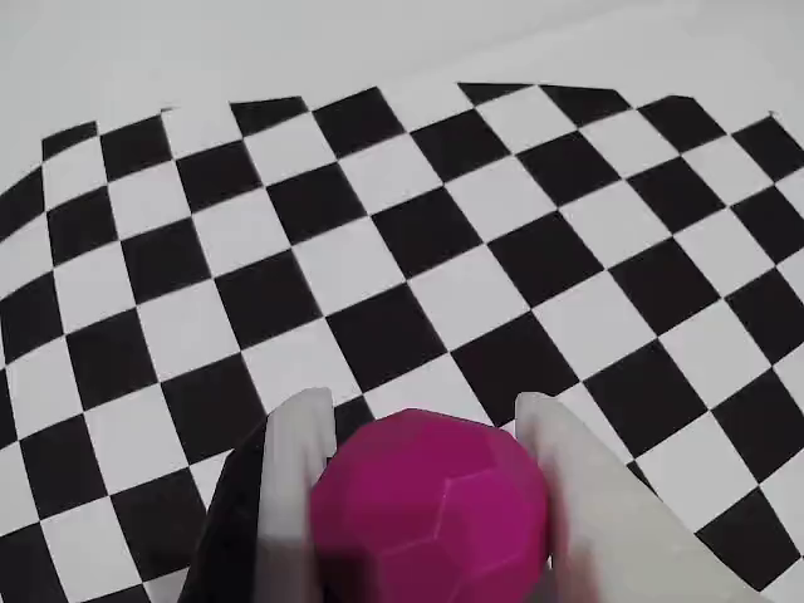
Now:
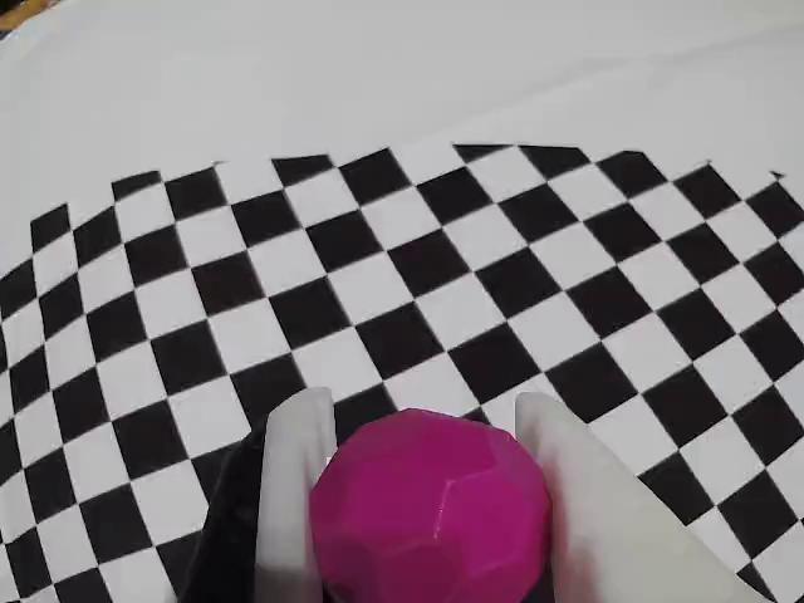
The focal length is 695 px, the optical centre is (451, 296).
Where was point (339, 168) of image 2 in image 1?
[313, 113]
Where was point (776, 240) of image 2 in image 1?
out of view
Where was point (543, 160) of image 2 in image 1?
[571, 102]
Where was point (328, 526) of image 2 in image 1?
on the gripper
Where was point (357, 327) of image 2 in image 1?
[328, 318]
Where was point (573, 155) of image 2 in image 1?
[609, 98]
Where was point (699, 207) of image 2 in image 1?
[765, 167]
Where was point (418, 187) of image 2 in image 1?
[414, 134]
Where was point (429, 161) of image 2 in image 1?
[430, 104]
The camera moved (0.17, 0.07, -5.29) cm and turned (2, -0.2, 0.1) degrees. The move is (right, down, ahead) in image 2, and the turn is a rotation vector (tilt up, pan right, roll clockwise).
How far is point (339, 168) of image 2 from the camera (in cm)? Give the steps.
In image 1: (313, 113)
Lens distortion: too large to triangulate
Depth by eye: about 23.4 cm
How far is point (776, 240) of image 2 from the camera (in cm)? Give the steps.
In image 1: out of view, so can't triangulate
Depth by eye: about 21.4 cm
